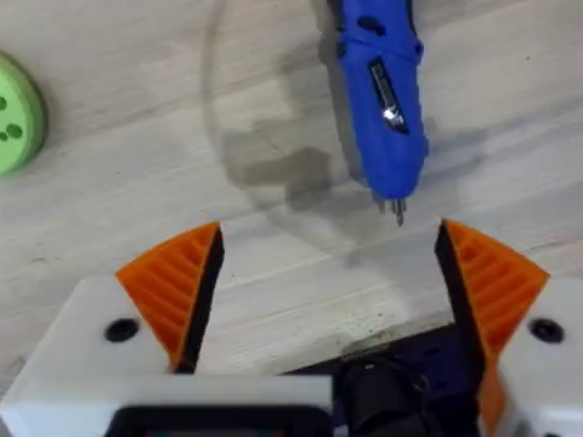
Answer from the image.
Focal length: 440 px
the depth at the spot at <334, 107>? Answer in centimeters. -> Looks like 31.6 cm.
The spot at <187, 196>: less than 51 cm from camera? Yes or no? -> yes
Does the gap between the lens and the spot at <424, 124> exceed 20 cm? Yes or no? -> yes
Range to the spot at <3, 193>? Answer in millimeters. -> Depth: 338 mm.
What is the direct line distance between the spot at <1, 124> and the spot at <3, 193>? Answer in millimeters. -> Roughly 62 mm.
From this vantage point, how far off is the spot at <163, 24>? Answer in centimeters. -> Roughly 29.6 cm.
